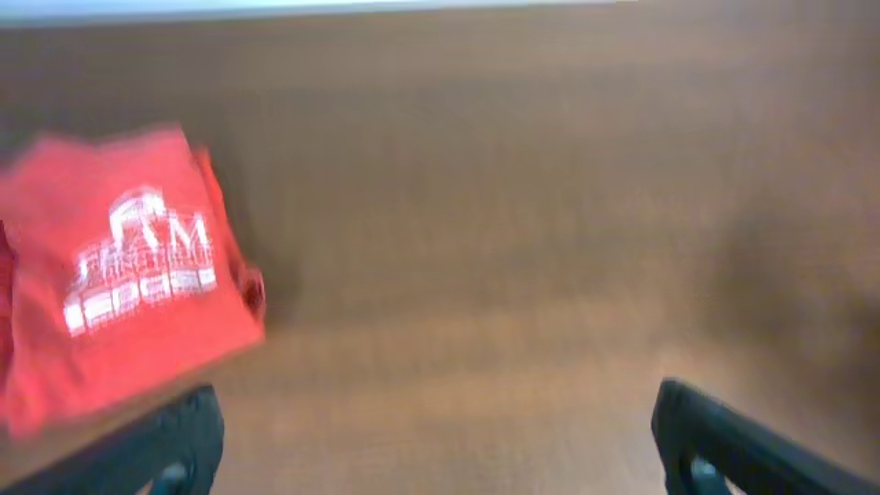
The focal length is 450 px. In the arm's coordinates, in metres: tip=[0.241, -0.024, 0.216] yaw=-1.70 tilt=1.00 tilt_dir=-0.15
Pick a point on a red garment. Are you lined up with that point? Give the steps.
Red garment: pixel (132, 274)
Spot straight below the gripper: (428, 482)
Error right in the image ≈ -0.199 m
Error up in the image ≈ 0.115 m
Image right, in the arm's axes = (cos(yaw), sin(yaw)) = (cos(-1.70), sin(-1.70)) = (-0.129, -0.992)
Image up, in the arm's axes = (-sin(yaw), cos(yaw)) = (0.992, -0.129)
Move = error right × image right + error up × image up = -0.199 × (-0.129, -0.992) + 0.115 × (0.992, -0.129) = (0.140, 0.183) m
Target = tip + move = (0.241, -0.024) + (0.140, 0.183) = (0.381, 0.159) m
Length of the move = √(0.140² + 0.183²) = 0.230 m
Lined up (within 0.02 m)? 0.230 ≥ 0.02, so no
